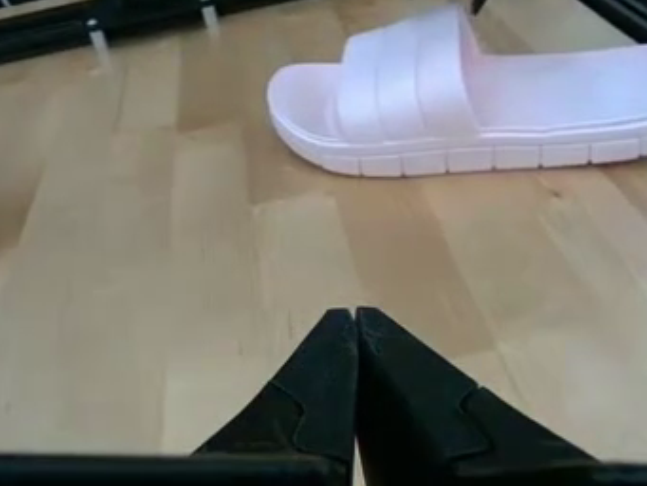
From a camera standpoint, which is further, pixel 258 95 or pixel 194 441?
pixel 258 95

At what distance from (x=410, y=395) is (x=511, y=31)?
45.8cm

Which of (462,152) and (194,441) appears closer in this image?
(194,441)

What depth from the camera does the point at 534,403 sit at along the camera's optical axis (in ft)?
0.773

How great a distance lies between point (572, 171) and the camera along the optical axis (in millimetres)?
337

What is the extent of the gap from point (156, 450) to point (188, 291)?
8.7 cm

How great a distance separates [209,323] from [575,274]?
16.9cm

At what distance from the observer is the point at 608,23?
458 millimetres

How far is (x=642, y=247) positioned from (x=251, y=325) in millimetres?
183

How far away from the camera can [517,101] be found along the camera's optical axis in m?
0.353

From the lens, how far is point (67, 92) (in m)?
0.508

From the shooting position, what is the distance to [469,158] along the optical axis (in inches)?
13.42

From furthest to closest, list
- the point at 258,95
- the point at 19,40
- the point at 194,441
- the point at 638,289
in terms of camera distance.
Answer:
the point at 19,40
the point at 258,95
the point at 638,289
the point at 194,441

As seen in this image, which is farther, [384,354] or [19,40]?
[19,40]

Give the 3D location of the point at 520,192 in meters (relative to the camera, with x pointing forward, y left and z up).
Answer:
(0.329, -0.104, 0.027)

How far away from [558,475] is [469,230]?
0.281m

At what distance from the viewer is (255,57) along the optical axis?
1.646ft

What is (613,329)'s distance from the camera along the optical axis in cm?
25.6

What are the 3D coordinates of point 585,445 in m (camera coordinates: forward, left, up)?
(0.221, -0.092, -0.071)

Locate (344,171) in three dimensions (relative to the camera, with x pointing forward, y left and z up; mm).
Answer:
(359, -12, 41)

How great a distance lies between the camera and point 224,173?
0.382 m

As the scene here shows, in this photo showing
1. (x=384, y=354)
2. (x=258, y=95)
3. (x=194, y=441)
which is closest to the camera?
(x=384, y=354)

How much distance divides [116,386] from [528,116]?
0.255m
